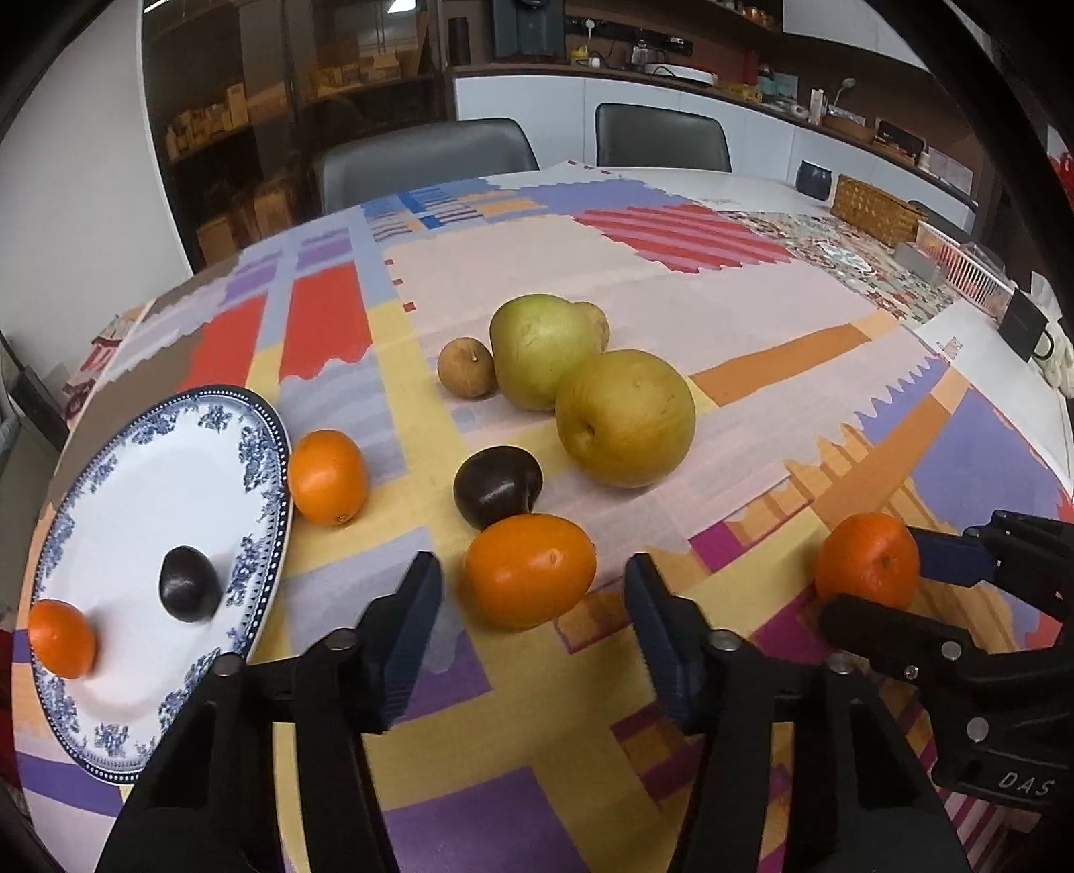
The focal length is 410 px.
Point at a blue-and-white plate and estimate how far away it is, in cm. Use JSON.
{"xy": [195, 474], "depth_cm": 15.4}
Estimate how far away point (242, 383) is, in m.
0.207
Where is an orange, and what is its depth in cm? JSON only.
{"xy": [527, 568], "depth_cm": 10.3}
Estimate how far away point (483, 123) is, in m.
0.536
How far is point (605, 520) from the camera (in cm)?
14.2
